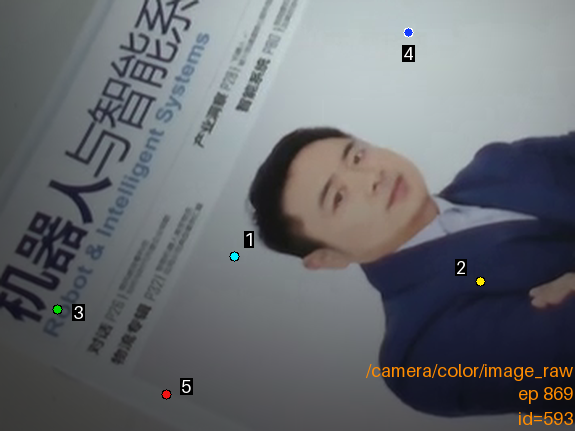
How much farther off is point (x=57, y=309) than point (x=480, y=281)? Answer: 5.5cm
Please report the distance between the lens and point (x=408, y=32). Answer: 34.7cm
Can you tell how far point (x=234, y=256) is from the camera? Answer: 34.7cm
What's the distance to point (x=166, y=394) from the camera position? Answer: 34.0cm
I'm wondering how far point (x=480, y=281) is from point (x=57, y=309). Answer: 15.7cm
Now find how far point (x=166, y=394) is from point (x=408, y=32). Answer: 15.4cm
